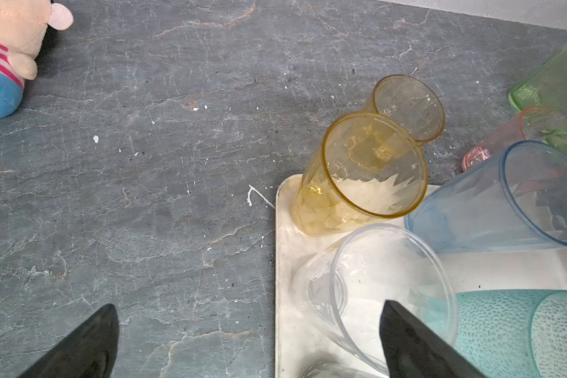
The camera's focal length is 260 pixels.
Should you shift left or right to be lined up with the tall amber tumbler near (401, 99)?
right
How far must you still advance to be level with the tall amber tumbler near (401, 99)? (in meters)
0.261m
